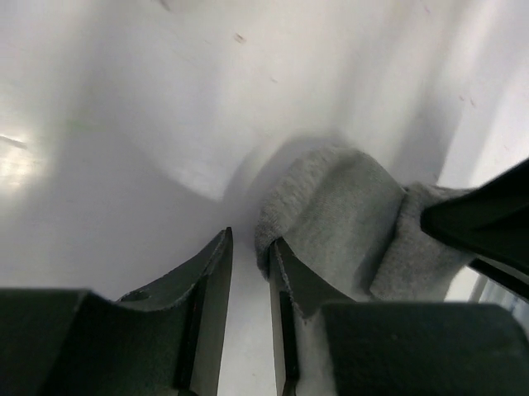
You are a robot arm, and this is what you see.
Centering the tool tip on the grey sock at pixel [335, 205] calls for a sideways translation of 4 cm right.
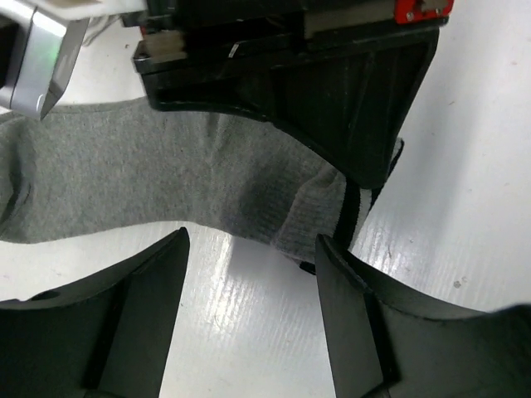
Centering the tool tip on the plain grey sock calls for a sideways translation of 11 cm left.
